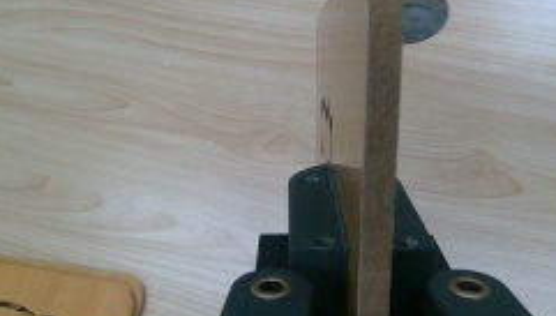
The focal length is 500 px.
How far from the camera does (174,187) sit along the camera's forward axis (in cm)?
27.8

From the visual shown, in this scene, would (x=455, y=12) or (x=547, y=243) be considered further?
(x=455, y=12)

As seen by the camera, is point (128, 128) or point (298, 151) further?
point (128, 128)

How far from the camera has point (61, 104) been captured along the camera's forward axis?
0.330 m

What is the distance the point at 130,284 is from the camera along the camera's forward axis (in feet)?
0.827

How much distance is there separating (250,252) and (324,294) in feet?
0.565

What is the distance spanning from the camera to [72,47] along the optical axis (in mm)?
356

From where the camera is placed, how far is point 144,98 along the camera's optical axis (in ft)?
1.039

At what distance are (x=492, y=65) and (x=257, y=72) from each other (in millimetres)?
134

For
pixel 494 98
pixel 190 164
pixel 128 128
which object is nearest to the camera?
pixel 494 98

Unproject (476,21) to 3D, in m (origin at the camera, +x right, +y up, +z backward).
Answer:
(0.114, 0.078, -0.285)

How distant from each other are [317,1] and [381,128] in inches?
10.90

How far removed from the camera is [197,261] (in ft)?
0.830

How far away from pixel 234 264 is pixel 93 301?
0.072m

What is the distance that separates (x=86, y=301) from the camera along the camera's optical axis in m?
0.249

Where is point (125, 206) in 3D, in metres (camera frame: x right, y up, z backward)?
(-0.084, -0.027, -0.280)

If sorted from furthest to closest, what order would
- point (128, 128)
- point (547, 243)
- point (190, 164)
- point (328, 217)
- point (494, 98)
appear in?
point (128, 128) → point (190, 164) → point (494, 98) → point (547, 243) → point (328, 217)

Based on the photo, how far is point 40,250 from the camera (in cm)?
27.9

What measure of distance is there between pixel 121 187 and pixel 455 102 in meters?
0.190

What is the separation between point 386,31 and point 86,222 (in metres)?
0.255

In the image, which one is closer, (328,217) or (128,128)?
(328,217)

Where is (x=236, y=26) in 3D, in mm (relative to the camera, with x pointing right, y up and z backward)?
(-26, 85, -328)

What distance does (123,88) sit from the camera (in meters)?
0.325
